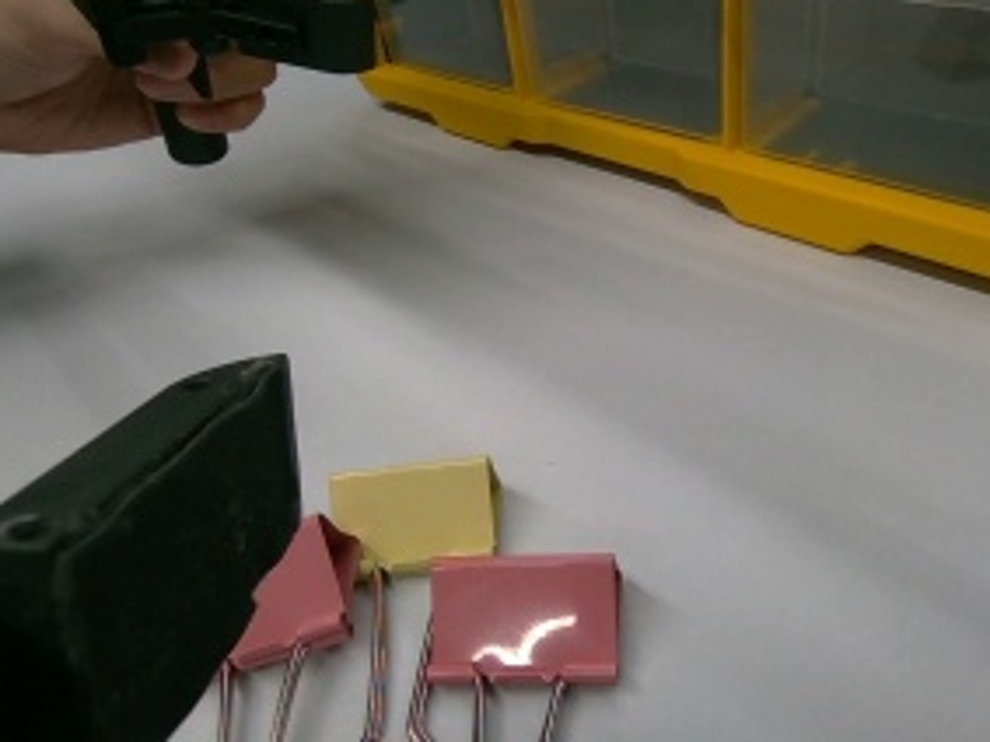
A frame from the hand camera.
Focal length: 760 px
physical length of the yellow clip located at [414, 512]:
4 cm.
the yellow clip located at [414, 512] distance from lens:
19 cm.
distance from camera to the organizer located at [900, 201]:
26 cm.
